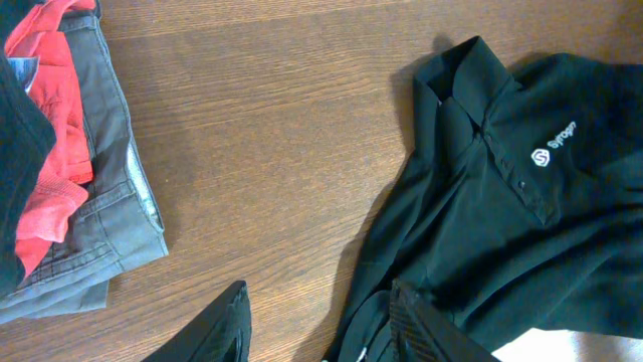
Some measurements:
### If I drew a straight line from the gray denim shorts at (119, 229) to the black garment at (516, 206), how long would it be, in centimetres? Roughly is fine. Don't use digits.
forty-one centimetres

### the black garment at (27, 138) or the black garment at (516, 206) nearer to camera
the black garment at (27, 138)

